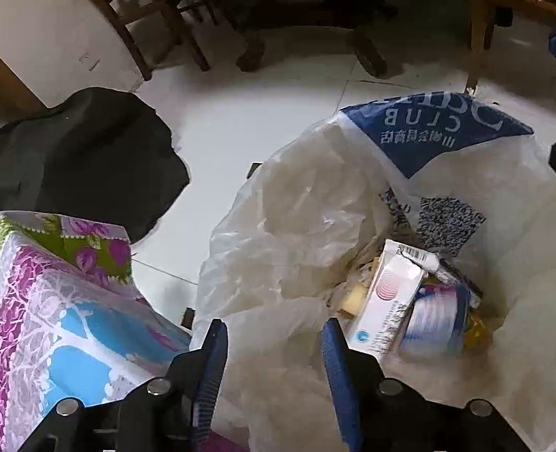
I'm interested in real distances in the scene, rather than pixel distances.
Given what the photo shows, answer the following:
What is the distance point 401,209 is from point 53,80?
1.431m

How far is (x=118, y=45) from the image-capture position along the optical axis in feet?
3.982

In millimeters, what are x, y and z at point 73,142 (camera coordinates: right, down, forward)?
(-654, -280, 821)

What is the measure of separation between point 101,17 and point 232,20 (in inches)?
25.91

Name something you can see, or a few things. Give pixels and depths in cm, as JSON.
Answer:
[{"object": "blue-white packet", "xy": [437, 320], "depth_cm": 21.6}, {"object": "white medicine box", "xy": [383, 303], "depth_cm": 26.1}, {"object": "white plastic bag", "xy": [297, 226], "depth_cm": 22.1}, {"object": "purple floral cloth", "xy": [37, 308], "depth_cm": 16.9}, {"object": "black stool", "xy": [83, 155], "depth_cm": 84.1}]

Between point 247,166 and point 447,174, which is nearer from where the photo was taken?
point 447,174

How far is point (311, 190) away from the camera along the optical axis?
0.216m

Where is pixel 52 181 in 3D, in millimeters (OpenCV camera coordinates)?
(-668, -143, 747)

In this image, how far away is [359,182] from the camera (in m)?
0.229

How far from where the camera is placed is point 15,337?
167 millimetres

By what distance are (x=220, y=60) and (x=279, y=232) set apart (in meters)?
1.305

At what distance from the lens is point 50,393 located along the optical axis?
0.444 feet

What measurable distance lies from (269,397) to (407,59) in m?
1.121

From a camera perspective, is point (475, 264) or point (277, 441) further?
point (475, 264)

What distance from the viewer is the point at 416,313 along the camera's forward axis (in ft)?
0.733

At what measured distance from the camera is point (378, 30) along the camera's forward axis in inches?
40.71

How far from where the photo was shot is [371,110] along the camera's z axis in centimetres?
18.5

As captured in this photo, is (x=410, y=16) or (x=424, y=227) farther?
(x=410, y=16)
